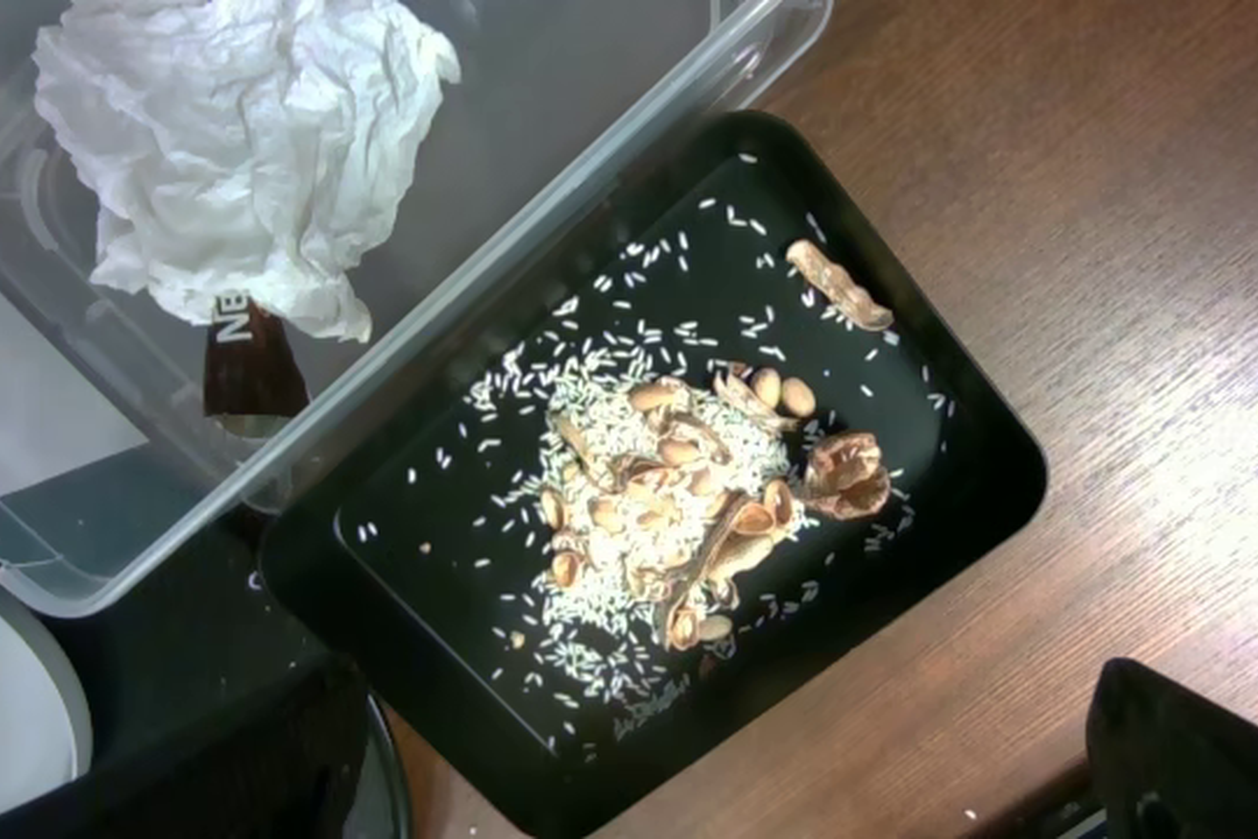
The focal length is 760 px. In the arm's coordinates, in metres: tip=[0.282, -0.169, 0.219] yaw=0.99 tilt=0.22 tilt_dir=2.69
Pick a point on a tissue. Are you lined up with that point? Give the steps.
Tissue: pixel (234, 108)
Where the gripper would land: (740, 388)
Offset right in the picture ≈ -0.162 m
Offset up in the picture ≈ 0.099 m
Picture right, in the arm's axes = (cos(yaw), sin(yaw)) = (cos(0.99), sin(0.99)) = (0.549, 0.836)
Picture up, in the arm's axes = (-sin(yaw), cos(yaw)) = (-0.836, 0.549)
Move = offset right · picture right + offset up · picture up = -0.162 · (0.549, 0.836) + 0.099 · (-0.836, 0.549) = (-0.172, -0.081) m
Goal = tip + move = (0.282, -0.169) + (-0.172, -0.081) = (0.110, -0.250) m
Length of the move = √((-0.172)² + (-0.081)²) = 0.190 m
Lined up (within 0.02 m)? 0.190 ≥ 0.02, so no
